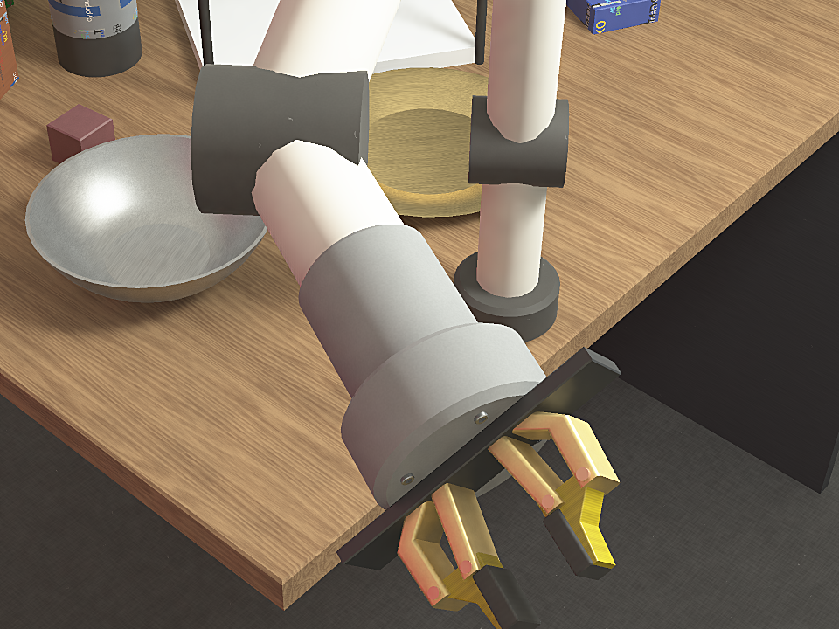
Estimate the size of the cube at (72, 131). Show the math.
Real size ≈ 5.2 cm
Edge pixels: (49, 142), (107, 117)
Size in pixels = √((107 - 49)² + (142 - 117)²) = 63 px
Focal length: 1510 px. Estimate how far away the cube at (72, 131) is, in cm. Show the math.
Distance = focal length × real size / size in pixels = 1510 × 5.2 / 63 = 124.6 cm
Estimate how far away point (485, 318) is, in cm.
108.9
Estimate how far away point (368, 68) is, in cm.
60.9
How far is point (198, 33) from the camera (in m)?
1.379
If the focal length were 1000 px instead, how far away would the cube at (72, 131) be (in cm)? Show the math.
Distance = focal length × real size / size in pixels = 1000 × 5.2 / 63 = 82.5 cm
